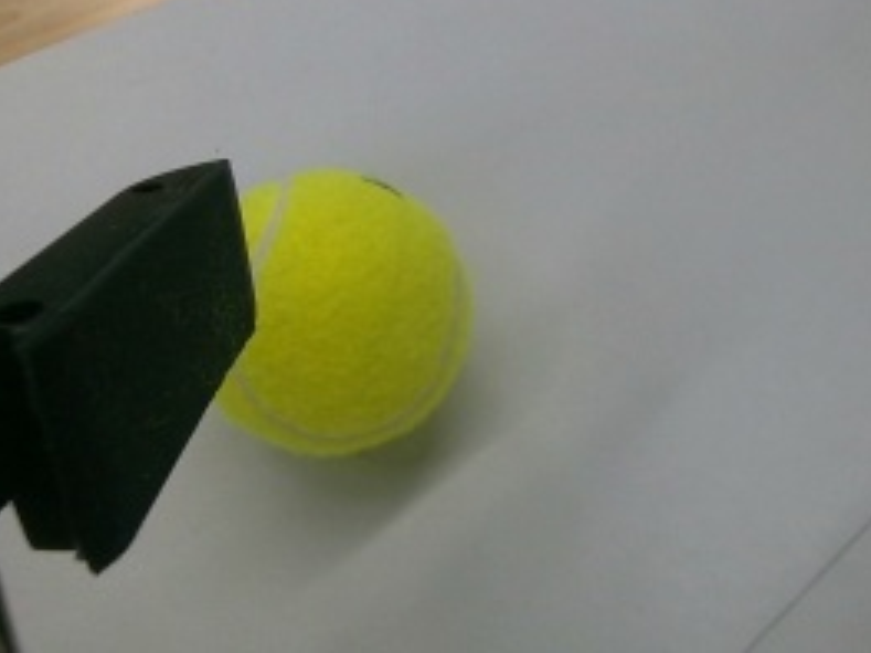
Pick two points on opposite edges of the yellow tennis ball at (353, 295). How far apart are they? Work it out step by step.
Real span ≈ 6.2 cm
Edge pixels: (331, 455), (370, 176)
Span in pixels = √((370 − 331)² + (455 − 176)²) = 282 px
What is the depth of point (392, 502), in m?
0.180
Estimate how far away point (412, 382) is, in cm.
15.5
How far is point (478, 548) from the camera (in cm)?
17.4
